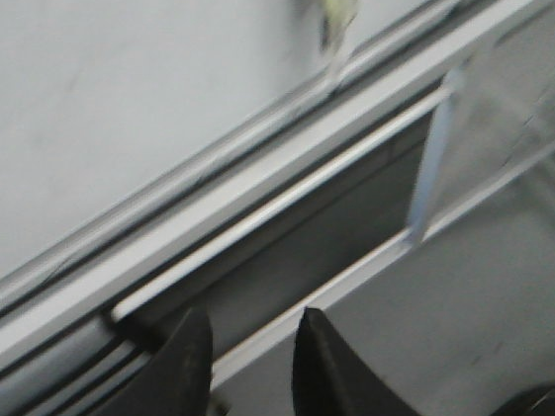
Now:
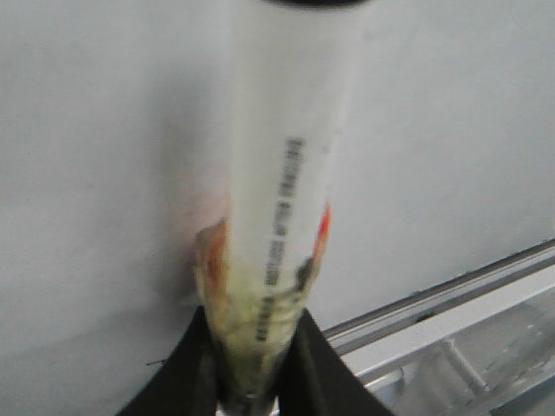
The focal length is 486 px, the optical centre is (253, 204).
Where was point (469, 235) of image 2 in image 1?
out of view
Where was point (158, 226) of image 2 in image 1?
out of view
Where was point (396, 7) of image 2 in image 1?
out of view
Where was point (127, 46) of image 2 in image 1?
out of view
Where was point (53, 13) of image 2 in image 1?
out of view
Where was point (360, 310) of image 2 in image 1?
[392, 25]
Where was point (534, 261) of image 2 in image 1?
out of view
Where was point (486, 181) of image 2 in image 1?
out of view
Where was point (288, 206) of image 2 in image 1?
out of view
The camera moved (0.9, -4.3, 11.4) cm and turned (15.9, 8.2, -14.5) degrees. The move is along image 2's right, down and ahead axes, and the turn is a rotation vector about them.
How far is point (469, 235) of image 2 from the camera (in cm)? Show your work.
Same point in image 1: out of view, so can't triangulate
Depth ≈ 17.3 cm
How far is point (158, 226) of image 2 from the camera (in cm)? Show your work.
Same point in image 1: out of view, so can't triangulate
Depth ≈ 9.6 cm
